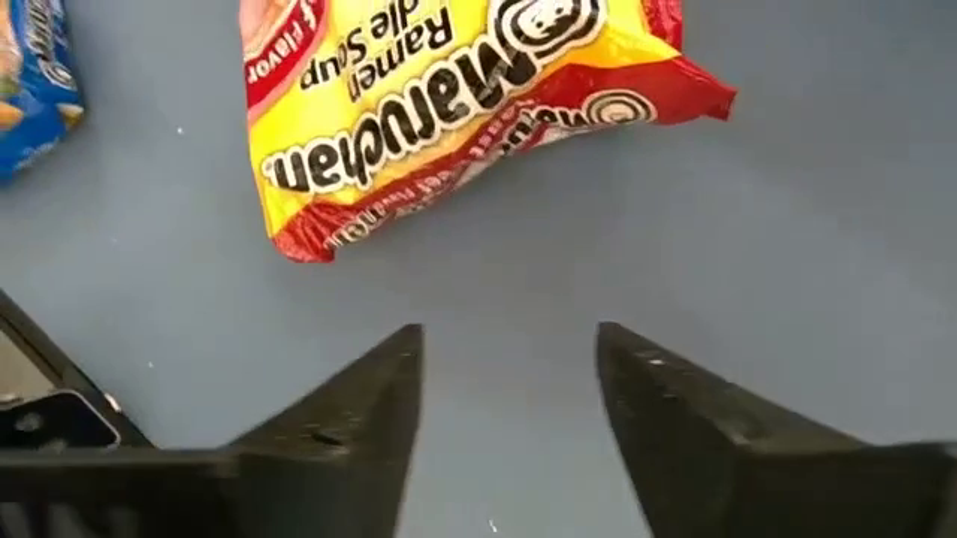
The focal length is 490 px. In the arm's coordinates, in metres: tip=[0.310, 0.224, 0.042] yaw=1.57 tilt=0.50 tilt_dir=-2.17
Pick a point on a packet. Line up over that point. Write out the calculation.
Packet: pixel (465, 111)
Spot straight below the gripper: (567, 315)
Gap right in the image ≈ -0.012 m
Gap up in the image ≈ 0.052 m
Image right, in the arm's axes = (cos(yaw), sin(yaw)) = (cos(1.57), sin(1.57)) = (0.001, 1.000)
Image up, in the arm's axes = (-sin(yaw), cos(yaw)) = (-1.000, 0.001)
Move = gap right × image right + gap up × image up = -0.012 × (0.001, 1.000) + 0.052 × (-1.000, 0.001) = (-0.052, -0.012) m
New position = tip + move = (0.310, 0.224) + (-0.052, -0.012) = (0.258, 0.212) m
Distance to move = √((-0.052)² + (-0.012)²) = 0.053 m
Lined up before the move (within 0.02 m)? 0.053 ≥ 0.02, so no
